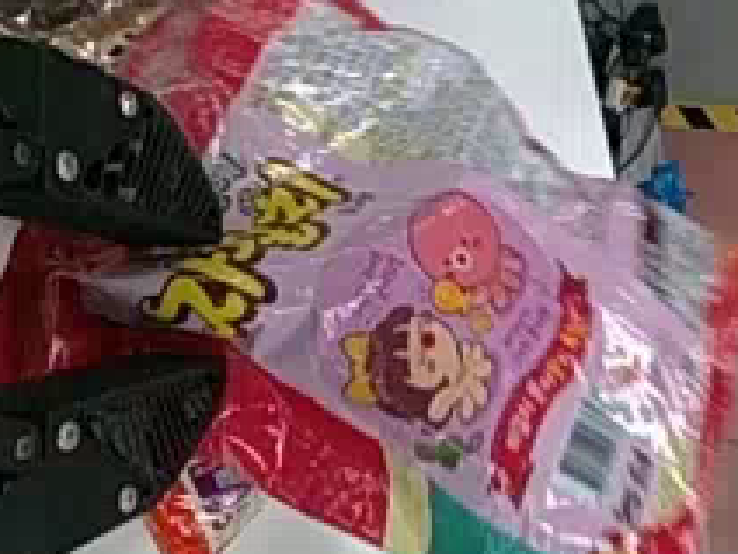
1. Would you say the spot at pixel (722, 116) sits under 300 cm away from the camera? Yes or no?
Yes
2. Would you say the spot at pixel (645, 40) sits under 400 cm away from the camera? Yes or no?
Yes
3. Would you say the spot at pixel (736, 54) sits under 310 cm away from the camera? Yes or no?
Yes
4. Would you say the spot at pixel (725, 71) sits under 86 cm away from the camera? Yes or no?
No
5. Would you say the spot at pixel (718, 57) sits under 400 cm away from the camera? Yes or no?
Yes
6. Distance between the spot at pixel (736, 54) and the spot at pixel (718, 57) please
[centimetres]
5.0
